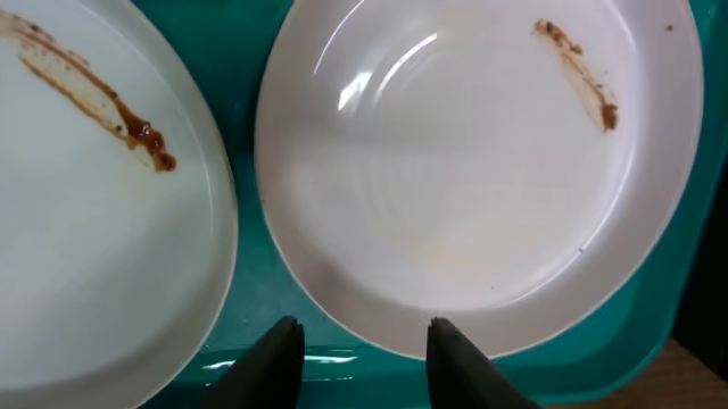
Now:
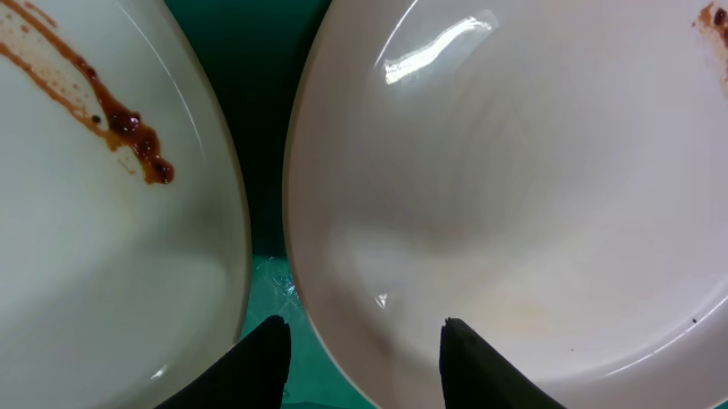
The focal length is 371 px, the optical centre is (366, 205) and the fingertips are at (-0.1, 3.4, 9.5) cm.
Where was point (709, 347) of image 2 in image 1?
[591, 266]
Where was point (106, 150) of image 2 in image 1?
[126, 149]
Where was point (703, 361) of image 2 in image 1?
[588, 277]
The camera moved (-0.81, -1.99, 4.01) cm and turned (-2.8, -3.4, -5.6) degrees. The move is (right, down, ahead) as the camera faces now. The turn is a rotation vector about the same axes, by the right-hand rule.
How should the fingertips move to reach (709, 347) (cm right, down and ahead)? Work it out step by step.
Match in image 1: (591, 266)
Lens distortion: small
Without the rotation = (591, 266) rotated by (2.8, 3.4, 5.6) degrees = (614, 273)
Disparity in x = 614 - 709 = -95 px
Pixels from centre = 614 - 366 = 248 px
Depth = (focal length × move right - pixels from centre × move ahead) / disparity = (371 × (-0.81) - 248 × 4.01) / (-95) = (-300.51 - 994.48) / (-95) = -1294.99 / (-95) = 13.6 cm
Right of the camera = (x - centre x) × depth / focal length = (709 - 366) × 13.6 / 371 = 12.6 cm
Down from the camera = (y - centre y) × depth / focal length = (347 - 205) × 13.6 / 371 = 5.2 cm
Offset = (right, down, depth) - fingertips = (12.6, 5.2, 13.6) - (-0.1, 3.4, 9.5) = (12.7, 1.8, 4.1) cm
Between the fingers? no
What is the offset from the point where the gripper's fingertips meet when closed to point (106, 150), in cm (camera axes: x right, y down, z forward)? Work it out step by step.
Match in image 1: (126, 149)
Lens distortion: small
Without the rotation = (126, 149) rotated by (2.8, 3.4, 5.6) degrees = (161, 111)
Disparity in x = 161 - 106 = 55 px
Pixels from centre = 161 - 366 = -205 px
Depth = (focal length × move right - pixels from centre × move ahead) / disparity = (371 × (-0.81) - (-205) × 4.01) / 55 = (-300.51 - (-822.05)) / 55 = 521.54 / 55 = 9.5 cm
Right of the camera = (x - centre x) × depth / focal length = (106 - 366) × 9.5 / 371 = -6.7 cm
Down from the camera = (y - centre y) × depth / focal length = (150 - 205) × 9.5 / 371 = -1.4 cm
Offset = (right, down, depth) - fingertips = (-6.7, -1.4, 9.5) - (-0.1, 3.4, 9.5) = (-6.6, -4.8, 0.0) cm
Between the fingers? no
